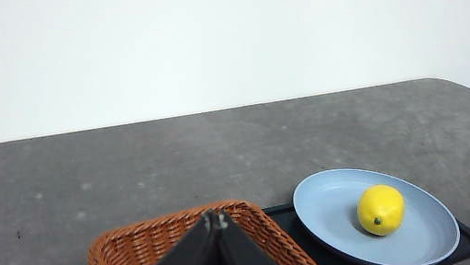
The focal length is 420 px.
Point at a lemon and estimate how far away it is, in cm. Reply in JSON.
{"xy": [380, 208], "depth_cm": 50.4}
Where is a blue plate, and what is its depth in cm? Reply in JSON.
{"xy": [328, 195], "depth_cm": 59.3}
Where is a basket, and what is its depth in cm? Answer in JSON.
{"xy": [123, 252], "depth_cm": 43.2}
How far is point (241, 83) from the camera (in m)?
0.857
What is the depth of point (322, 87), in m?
0.944
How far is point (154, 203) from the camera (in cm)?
57.7
